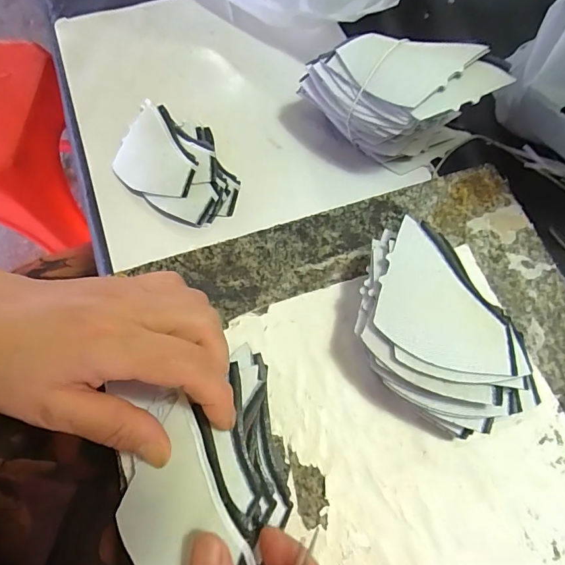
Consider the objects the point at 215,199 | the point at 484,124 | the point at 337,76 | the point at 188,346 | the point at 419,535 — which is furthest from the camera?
the point at 484,124

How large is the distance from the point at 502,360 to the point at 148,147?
0.30m

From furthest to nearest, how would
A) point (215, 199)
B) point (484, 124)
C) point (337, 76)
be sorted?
point (484, 124)
point (215, 199)
point (337, 76)

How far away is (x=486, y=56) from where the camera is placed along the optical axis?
10.58 inches

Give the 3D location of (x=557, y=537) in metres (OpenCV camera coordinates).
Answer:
(0.146, 0.135, 0.219)

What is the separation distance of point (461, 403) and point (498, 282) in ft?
0.33

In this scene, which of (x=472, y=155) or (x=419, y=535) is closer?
(x=419, y=535)

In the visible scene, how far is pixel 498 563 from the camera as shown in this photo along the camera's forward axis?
21.4 cm

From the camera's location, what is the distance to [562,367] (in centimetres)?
25.1

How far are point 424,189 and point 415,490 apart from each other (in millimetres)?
197

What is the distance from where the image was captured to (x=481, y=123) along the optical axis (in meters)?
0.35

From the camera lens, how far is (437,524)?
0.22 meters

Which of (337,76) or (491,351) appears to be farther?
(337,76)

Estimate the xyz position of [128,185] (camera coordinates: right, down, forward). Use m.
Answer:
(-0.122, -0.077, 0.330)

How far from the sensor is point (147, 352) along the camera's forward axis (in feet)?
0.62

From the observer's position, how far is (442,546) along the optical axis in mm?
218

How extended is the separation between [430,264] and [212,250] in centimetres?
14.2

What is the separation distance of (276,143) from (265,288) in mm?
143

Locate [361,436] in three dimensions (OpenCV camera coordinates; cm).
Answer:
(4.5, 8.9, 23.9)

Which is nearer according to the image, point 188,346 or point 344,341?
point 188,346

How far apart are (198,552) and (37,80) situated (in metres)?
0.79

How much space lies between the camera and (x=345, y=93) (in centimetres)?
29.0

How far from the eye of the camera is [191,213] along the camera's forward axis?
316mm
